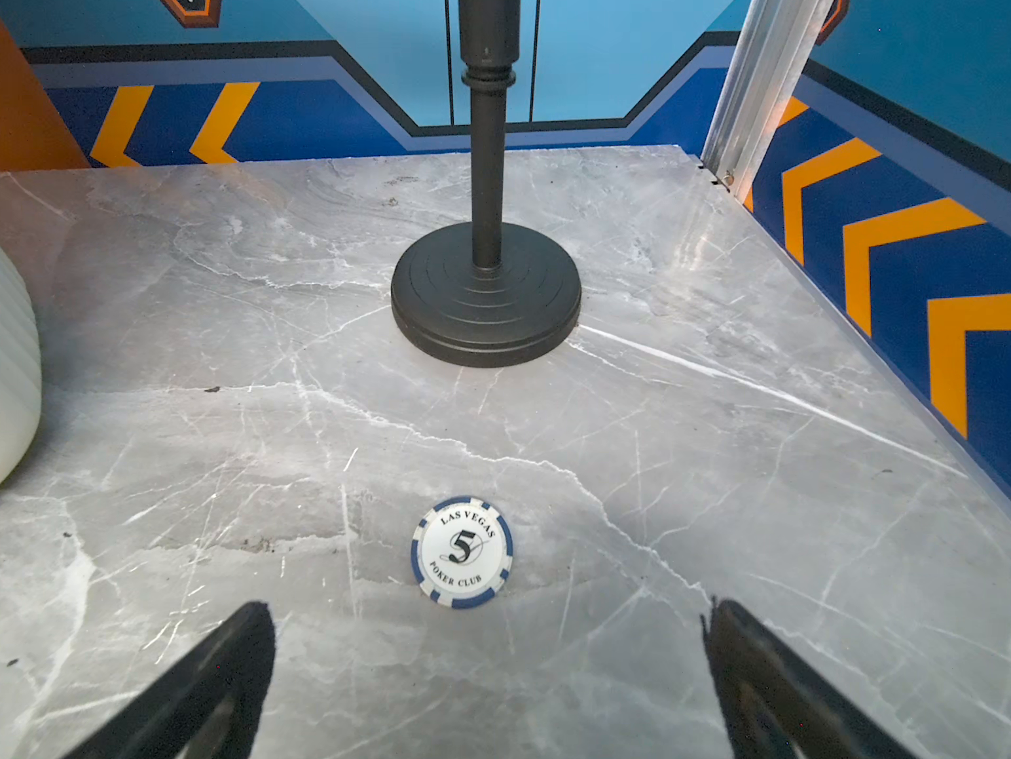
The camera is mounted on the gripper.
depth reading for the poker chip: 0.174 meters
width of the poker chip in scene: 0.039 meters
